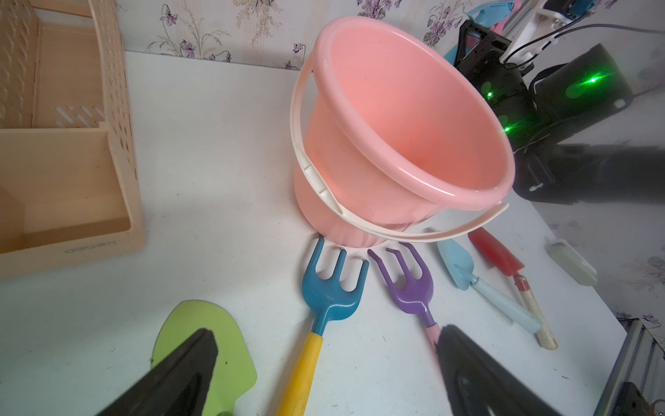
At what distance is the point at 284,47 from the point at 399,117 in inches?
11.10

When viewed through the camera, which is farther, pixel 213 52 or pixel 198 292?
pixel 213 52

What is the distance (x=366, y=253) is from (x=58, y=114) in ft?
1.294

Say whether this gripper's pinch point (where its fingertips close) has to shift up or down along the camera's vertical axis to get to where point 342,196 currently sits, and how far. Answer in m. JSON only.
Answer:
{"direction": "up", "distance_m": 0.058}

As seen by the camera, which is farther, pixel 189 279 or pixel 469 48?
pixel 469 48

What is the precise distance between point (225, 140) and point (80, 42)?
0.710ft

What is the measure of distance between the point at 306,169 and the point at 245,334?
16.6 centimetres

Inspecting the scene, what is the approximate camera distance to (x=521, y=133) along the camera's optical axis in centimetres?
29.8

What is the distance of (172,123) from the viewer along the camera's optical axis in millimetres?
309

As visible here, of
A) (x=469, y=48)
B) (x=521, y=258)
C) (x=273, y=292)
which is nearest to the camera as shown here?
(x=273, y=292)

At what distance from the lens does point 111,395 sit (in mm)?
181

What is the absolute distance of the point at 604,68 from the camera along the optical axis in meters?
0.236

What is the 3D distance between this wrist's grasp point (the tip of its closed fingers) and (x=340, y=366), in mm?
197

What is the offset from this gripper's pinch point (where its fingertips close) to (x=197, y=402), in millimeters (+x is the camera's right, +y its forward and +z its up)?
(-46, -13, -15)

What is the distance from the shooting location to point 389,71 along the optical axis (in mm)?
287

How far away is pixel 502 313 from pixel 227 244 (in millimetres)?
441

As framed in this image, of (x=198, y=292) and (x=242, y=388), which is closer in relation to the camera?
(x=242, y=388)

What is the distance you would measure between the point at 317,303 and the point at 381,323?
9.7 cm

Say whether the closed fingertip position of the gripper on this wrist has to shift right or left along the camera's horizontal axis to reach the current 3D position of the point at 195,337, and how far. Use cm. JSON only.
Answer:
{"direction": "left", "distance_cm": 4.9}

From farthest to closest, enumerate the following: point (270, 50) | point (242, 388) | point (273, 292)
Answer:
point (270, 50) → point (273, 292) → point (242, 388)

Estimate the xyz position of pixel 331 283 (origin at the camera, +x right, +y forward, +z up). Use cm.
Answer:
(0.4, 27.1, -8.4)

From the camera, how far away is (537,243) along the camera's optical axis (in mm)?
528

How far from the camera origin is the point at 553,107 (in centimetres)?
27.2

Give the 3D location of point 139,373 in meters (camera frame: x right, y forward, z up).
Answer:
(-0.156, 0.193, -0.130)

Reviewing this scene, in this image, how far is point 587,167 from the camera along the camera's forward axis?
263 millimetres

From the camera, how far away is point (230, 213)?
283mm

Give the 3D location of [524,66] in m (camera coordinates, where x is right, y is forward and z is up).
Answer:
(0.272, 0.323, 0.180)
